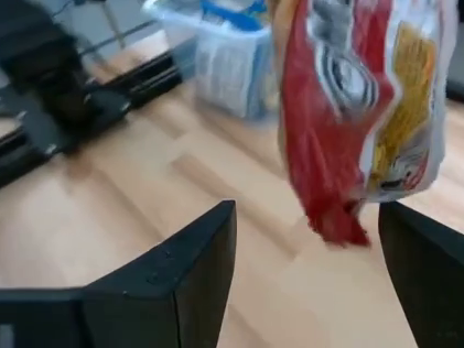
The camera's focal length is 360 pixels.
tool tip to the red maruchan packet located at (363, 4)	60 millimeters
